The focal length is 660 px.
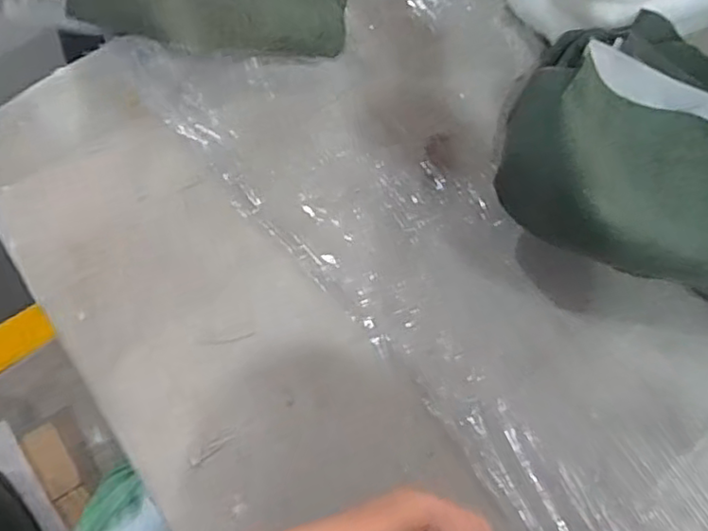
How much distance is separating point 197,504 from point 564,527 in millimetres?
361

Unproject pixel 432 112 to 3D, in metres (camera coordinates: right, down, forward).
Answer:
(0.107, -0.209, 0.872)

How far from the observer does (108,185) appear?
85.0 cm

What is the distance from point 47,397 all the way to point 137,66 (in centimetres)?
89.9

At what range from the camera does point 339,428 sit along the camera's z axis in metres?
0.720

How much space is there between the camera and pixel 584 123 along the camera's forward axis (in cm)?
70.3

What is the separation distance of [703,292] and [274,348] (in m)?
0.486

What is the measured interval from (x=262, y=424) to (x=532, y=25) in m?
0.649

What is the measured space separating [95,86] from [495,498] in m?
0.744

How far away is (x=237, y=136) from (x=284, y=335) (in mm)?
292

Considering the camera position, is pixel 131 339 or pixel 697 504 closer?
pixel 697 504

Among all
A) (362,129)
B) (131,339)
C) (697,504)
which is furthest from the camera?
(362,129)

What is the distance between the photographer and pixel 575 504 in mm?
667

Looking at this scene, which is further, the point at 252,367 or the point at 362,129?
the point at 362,129

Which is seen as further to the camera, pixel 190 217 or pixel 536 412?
pixel 190 217

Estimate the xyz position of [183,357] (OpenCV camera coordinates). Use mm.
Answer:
(-184, 98, 748)

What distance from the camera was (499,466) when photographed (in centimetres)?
68.9

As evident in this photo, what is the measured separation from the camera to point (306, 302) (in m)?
0.773

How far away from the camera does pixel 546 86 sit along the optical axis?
2.332ft

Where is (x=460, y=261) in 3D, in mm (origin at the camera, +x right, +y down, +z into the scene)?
(129, -6, 786)

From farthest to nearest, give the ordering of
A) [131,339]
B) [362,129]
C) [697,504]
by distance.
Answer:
[362,129]
[131,339]
[697,504]

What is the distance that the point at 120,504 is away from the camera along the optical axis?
0.852m

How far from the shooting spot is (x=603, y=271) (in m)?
0.716
